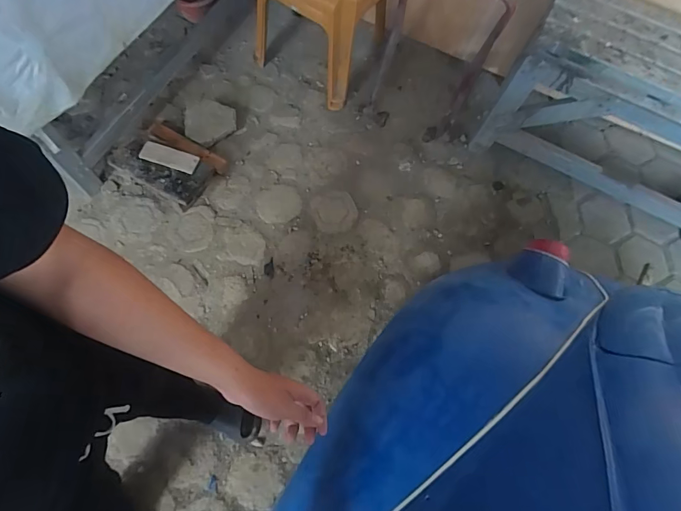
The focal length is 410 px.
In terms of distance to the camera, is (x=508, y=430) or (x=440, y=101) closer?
(x=508, y=430)

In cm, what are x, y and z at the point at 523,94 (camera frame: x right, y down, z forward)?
(57.0, -50.4, 131.6)

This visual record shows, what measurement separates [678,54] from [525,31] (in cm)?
49.9

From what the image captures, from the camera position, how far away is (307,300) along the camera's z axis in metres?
1.45

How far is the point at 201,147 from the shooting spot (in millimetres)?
1542

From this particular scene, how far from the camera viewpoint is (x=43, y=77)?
3.346 ft

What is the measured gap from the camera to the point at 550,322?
2.581ft

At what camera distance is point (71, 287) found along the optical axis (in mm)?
391

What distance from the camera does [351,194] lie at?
5.184ft

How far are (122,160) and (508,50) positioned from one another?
1.50 m

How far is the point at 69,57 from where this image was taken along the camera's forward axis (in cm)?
112.6

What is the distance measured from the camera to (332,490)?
63.5cm

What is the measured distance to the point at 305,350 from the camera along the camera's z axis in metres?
1.39

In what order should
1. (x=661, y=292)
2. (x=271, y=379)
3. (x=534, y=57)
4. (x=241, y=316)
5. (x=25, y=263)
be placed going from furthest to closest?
(x=241, y=316) > (x=534, y=57) > (x=661, y=292) > (x=271, y=379) > (x=25, y=263)

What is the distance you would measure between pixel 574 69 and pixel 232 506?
162.1cm

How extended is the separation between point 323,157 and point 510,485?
1311mm

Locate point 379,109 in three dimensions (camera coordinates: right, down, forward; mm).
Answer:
(155, -596, 1676)

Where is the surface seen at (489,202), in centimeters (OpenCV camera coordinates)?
(56.7, -20.5, 160.1)

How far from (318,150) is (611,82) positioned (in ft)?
3.16

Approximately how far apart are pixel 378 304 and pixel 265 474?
2.172ft

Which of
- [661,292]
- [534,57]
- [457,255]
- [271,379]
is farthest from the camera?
[457,255]

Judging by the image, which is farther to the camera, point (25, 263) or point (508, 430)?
point (508, 430)
